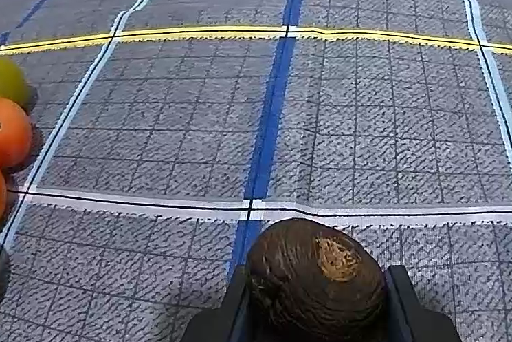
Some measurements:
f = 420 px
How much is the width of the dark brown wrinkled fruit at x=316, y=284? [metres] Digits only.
0.038
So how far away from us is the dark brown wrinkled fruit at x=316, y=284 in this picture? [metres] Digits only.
0.100
